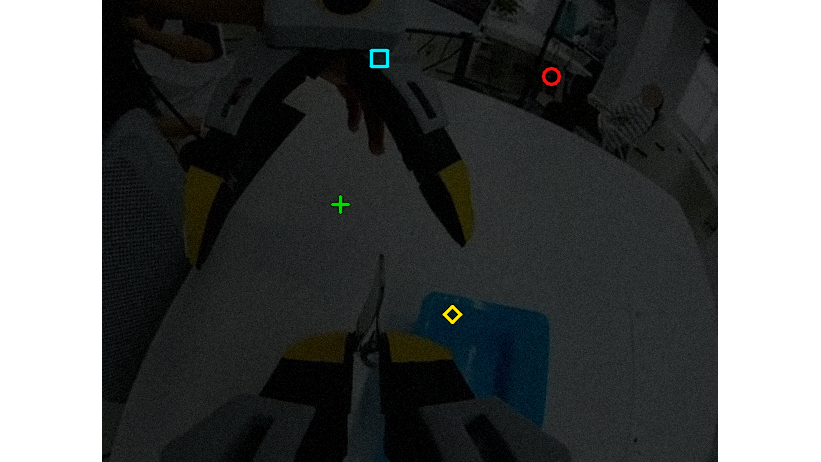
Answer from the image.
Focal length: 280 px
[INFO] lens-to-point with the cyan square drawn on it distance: 140 millimetres.
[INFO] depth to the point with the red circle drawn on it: 1788 millimetres.
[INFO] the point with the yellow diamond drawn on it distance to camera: 229 millimetres.
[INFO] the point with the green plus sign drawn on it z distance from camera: 310 millimetres.
